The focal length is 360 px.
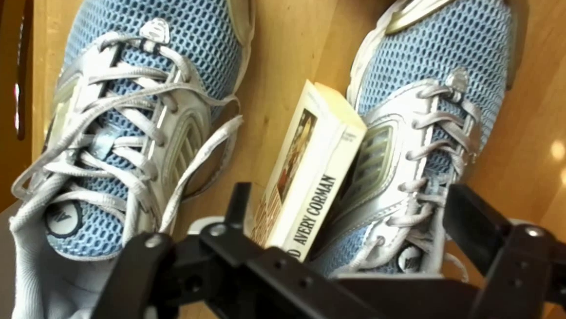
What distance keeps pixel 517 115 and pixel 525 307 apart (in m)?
0.258

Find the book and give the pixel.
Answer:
(311, 176)

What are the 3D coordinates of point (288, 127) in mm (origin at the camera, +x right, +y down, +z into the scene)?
(4, -24, 272)

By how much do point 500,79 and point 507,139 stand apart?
0.106 m

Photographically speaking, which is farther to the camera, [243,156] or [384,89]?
[243,156]

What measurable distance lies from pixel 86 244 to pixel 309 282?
126 millimetres

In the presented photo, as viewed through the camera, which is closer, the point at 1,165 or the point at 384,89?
the point at 384,89

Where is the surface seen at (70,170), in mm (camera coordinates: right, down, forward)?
(-96, 5, 161)

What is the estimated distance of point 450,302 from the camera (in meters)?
0.088

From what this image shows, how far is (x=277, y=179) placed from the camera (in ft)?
0.813

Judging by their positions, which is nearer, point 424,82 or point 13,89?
point 424,82

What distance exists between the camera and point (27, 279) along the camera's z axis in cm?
20.2

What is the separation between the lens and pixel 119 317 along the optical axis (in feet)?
0.263

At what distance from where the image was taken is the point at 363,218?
21.0cm

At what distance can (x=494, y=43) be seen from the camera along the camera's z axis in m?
0.200

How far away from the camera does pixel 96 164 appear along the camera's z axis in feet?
0.554

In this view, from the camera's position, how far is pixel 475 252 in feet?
0.446
